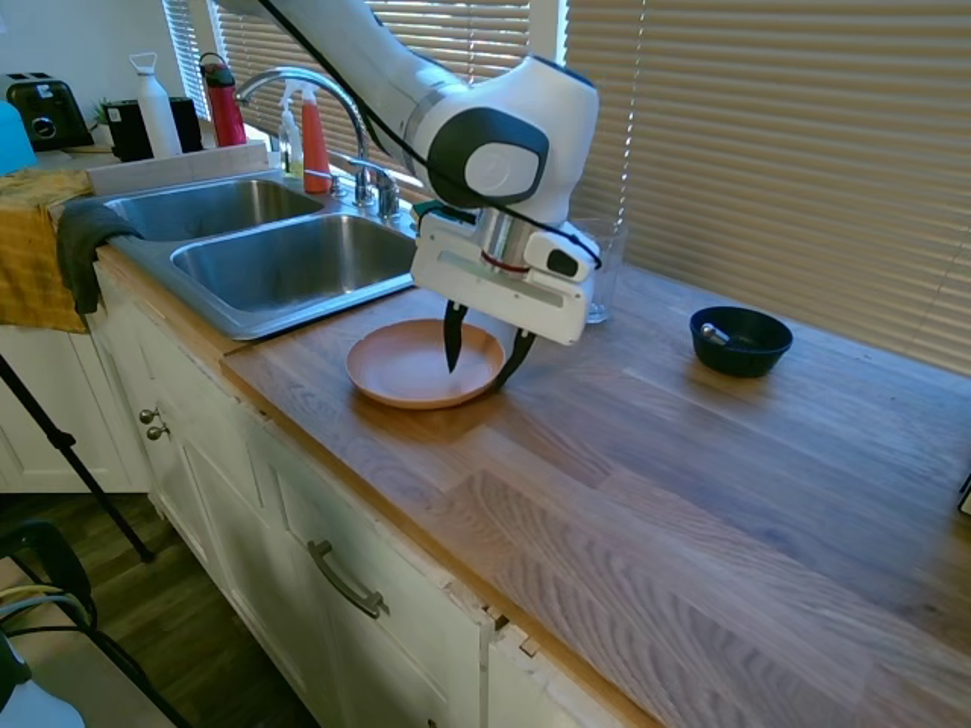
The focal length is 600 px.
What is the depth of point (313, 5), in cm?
44.7
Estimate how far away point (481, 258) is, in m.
0.612
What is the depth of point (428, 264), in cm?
63.9
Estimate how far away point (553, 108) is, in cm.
49.7
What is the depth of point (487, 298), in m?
0.632
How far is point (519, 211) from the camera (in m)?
0.551
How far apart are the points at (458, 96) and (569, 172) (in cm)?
12.3
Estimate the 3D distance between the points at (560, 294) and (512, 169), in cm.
15.6
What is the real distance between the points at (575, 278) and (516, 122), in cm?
15.9
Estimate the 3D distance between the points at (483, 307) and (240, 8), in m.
0.347
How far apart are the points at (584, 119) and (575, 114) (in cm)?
1.1
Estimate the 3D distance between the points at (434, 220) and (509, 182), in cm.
15.2
